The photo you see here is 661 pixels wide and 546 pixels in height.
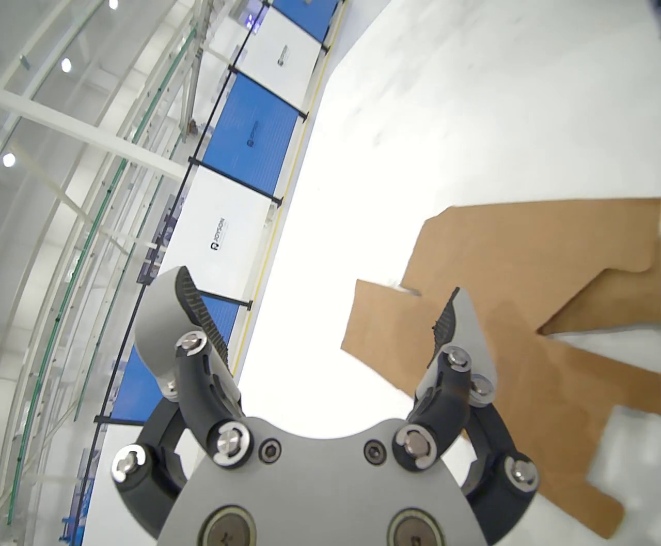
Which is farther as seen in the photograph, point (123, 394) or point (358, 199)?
point (123, 394)

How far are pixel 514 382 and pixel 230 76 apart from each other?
424.8 cm

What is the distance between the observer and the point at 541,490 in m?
0.113

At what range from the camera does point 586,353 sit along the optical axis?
117mm

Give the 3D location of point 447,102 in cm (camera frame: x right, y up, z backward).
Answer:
(13.8, 19.3, -26.0)

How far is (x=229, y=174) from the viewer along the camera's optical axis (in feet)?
9.909

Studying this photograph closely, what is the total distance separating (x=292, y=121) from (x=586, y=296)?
4.113 metres

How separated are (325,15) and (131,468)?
5.569 metres

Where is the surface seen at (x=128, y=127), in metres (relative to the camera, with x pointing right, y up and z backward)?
(-3.538, 2.771, -4.265)

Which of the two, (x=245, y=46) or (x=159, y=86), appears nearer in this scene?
(x=245, y=46)

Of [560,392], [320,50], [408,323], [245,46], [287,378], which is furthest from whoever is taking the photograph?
[320,50]

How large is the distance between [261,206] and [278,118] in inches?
53.08

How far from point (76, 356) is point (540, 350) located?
602.2 centimetres

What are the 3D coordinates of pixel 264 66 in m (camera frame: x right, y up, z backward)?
(-0.808, 2.992, -3.346)

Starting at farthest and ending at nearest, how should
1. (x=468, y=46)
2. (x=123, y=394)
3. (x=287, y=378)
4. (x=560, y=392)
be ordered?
(x=123, y=394), (x=287, y=378), (x=468, y=46), (x=560, y=392)

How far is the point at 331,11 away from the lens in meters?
3.698

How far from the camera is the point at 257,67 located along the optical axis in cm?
329.8

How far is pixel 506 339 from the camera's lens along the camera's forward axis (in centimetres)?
15.2

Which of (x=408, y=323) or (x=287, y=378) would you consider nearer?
(x=408, y=323)

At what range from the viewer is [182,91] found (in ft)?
15.538

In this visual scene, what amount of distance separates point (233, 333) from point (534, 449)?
9.854 ft

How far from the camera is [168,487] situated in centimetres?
6.2

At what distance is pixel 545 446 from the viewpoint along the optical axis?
0.392 feet
